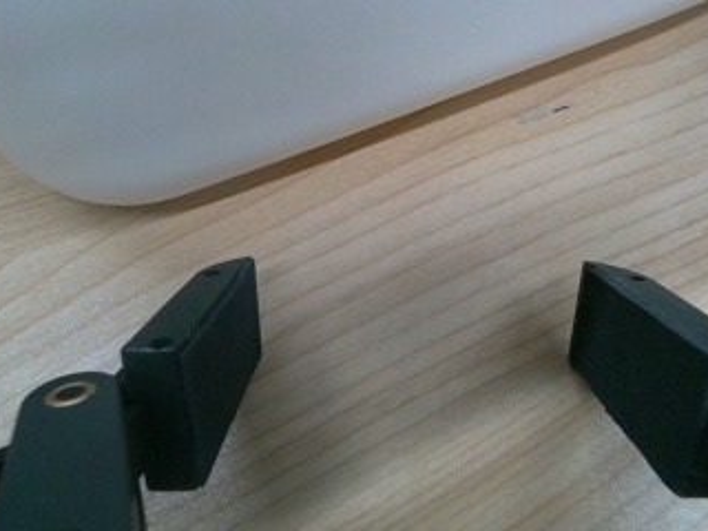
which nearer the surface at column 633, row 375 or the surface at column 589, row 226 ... surface at column 633, row 375
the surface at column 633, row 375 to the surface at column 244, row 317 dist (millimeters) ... 65
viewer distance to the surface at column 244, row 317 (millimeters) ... 86
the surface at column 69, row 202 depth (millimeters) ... 128
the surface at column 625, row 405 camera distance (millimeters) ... 76
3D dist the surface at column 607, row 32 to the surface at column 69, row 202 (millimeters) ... 160
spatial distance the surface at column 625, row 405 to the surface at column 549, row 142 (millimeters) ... 84
